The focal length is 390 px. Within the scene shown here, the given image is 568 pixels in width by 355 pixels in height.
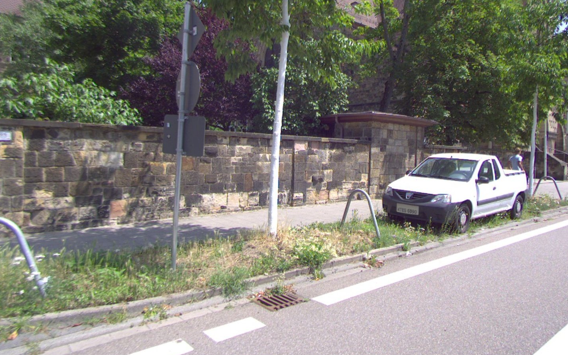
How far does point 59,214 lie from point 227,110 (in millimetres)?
6850

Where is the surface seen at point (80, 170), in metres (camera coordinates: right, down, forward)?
(-3.61, -0.13, 7.13)

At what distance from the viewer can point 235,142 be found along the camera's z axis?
9069mm

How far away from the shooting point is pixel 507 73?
13638 millimetres

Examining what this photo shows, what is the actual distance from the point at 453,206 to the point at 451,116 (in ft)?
37.7

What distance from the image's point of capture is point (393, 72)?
1567 cm

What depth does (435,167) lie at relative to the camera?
970 cm

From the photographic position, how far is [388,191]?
8.42 metres

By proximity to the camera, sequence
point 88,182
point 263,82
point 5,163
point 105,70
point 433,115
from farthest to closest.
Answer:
point 433,115 > point 105,70 > point 263,82 > point 88,182 > point 5,163

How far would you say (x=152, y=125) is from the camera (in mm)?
13578

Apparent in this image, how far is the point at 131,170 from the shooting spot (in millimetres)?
7672

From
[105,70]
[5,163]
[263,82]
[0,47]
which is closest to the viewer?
[5,163]

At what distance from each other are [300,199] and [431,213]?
3701 mm

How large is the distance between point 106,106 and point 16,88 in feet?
7.25

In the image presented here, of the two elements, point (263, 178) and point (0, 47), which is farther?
point (0, 47)

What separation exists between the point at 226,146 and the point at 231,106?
4.77 meters

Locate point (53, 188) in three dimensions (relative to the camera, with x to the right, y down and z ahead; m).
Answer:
(-3.93, 0.17, 6.93)

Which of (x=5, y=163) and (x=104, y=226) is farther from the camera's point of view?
(x=104, y=226)

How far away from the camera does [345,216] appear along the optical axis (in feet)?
27.8

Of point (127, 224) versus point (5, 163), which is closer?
point (5, 163)

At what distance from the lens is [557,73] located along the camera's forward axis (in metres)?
10.7

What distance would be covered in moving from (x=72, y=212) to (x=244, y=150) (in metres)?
3.69

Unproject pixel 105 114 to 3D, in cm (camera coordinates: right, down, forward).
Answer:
(-499, -172, 1115)
